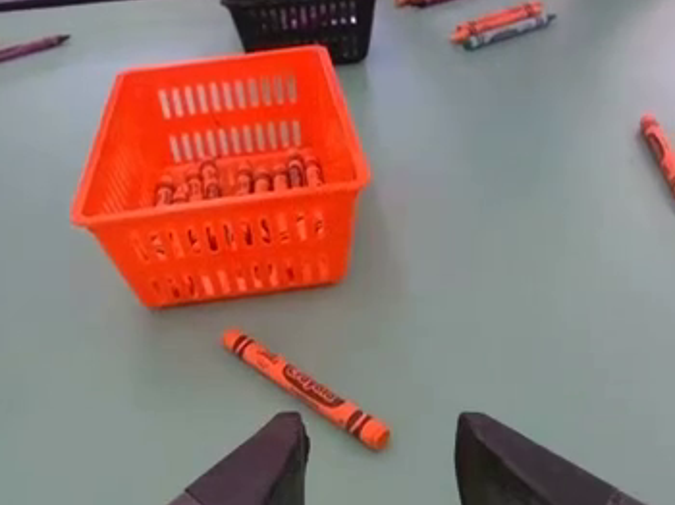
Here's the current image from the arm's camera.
Measured sideways from the fingers, the position of the single orange crayon is 0.02 meters left.
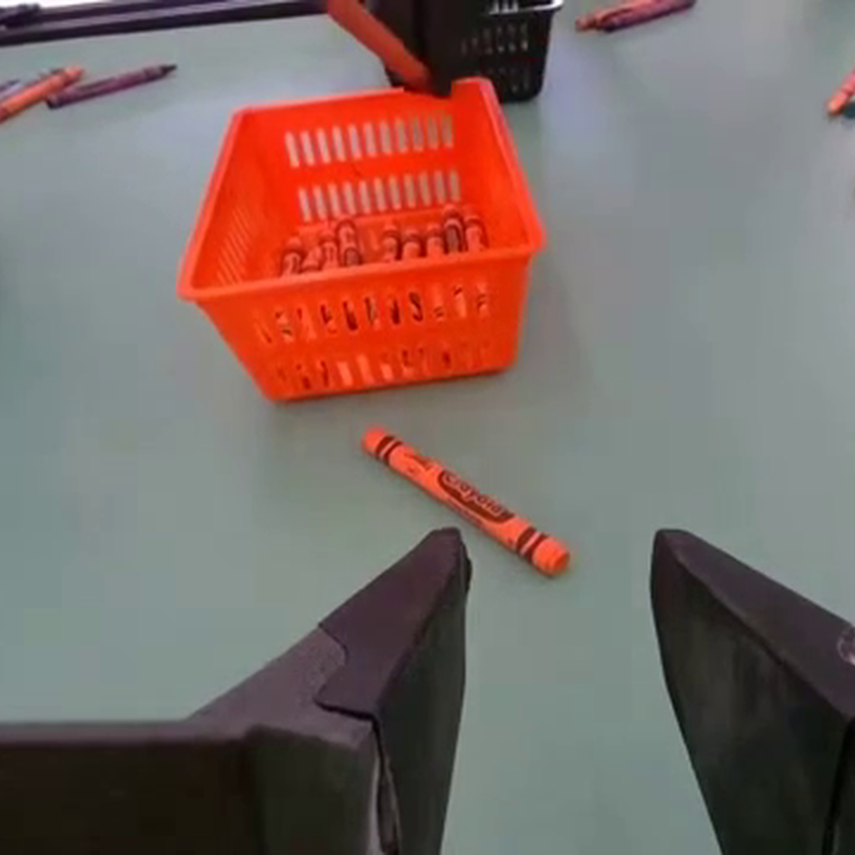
Measured sideways from the fingers, the position of the loose orange crayon is 0.02 meters left.
